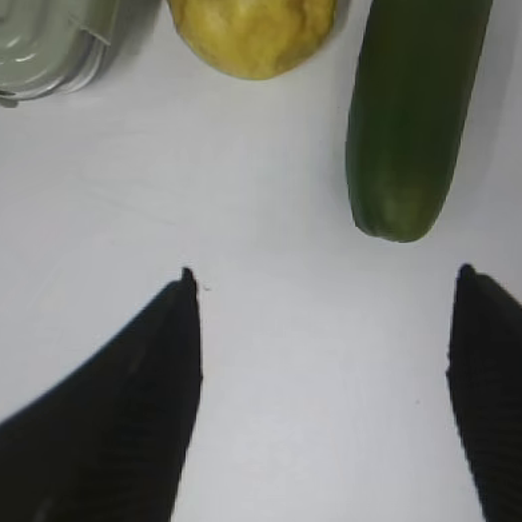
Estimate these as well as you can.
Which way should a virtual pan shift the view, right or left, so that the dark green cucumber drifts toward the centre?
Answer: right
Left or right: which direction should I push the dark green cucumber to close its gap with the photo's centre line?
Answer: left
